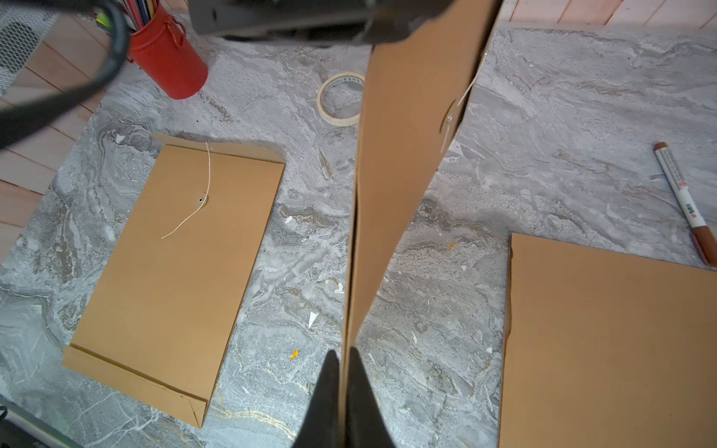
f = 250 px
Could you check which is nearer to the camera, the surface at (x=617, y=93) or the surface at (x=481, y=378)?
The surface at (x=481, y=378) sits closer.
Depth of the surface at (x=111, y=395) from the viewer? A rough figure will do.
The surface at (x=111, y=395) sits about 0.33 m away.
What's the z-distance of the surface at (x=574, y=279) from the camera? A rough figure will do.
Roughly 0.28 m from the viewpoint.
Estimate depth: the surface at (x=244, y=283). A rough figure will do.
0.35 m.
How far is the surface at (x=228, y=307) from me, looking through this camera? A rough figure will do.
Estimated at 0.34 m.
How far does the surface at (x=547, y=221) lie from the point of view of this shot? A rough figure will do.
The depth is 0.31 m.
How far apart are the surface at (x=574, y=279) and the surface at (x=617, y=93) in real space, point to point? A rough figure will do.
They're about 0.26 m apart.
